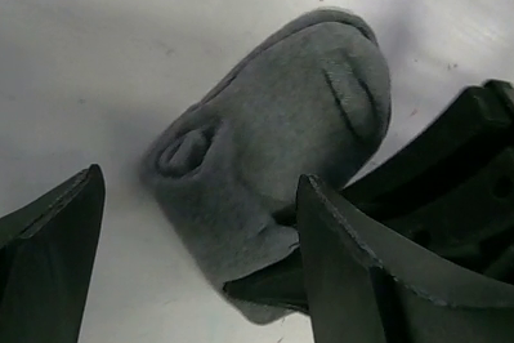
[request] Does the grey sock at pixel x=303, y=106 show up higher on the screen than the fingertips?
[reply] yes
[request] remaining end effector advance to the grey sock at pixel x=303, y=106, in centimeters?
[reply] 6.2 centimeters
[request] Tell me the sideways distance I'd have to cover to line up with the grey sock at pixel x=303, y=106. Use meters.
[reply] right 0.041 meters
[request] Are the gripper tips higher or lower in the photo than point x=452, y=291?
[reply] higher
